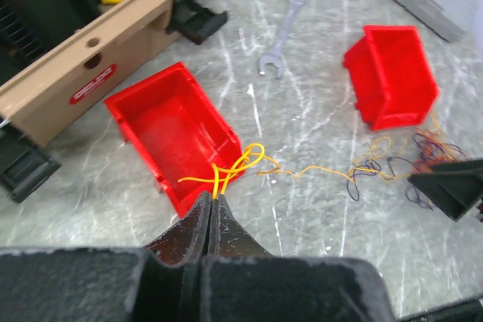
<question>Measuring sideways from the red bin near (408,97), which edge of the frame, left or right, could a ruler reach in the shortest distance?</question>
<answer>Right.</answer>
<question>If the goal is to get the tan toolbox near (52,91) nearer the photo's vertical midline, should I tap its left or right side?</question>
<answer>Left.</answer>
